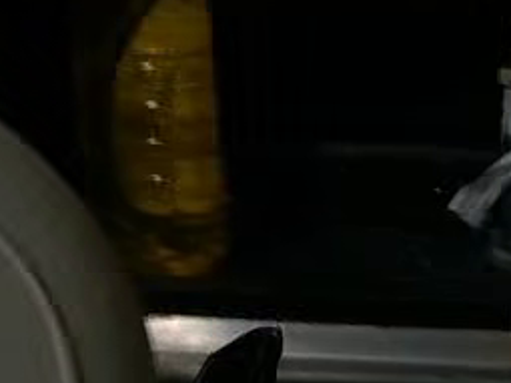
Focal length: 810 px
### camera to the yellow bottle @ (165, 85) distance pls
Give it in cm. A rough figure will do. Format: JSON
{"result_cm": 44}

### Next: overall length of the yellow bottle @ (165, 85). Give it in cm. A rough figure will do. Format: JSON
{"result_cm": 15}

